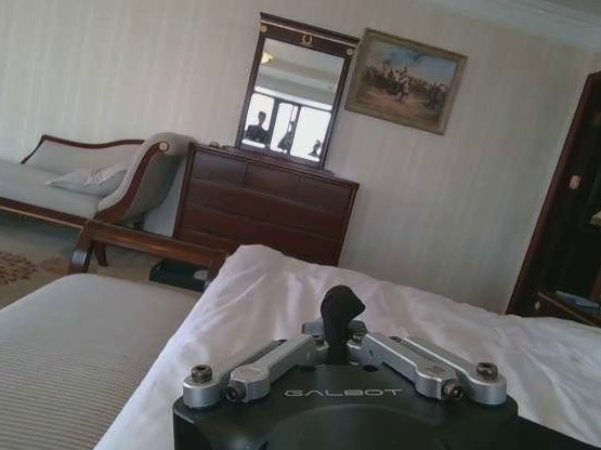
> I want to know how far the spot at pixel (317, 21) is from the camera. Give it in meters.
I'd estimate 3.17 metres.
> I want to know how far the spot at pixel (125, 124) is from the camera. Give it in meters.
I'd estimate 3.25 metres.
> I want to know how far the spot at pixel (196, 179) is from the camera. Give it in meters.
I'd estimate 2.86 metres.
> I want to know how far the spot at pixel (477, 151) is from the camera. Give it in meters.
I'd estimate 3.33 metres.
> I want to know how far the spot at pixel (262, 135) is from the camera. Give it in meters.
I'd estimate 3.27 metres.
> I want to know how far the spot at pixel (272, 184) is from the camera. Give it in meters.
I'd estimate 2.88 metres.
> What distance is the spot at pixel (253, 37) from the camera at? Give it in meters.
Around 3.17 metres.
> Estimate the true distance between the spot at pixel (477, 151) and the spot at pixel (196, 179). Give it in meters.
Roughly 2.14 metres.
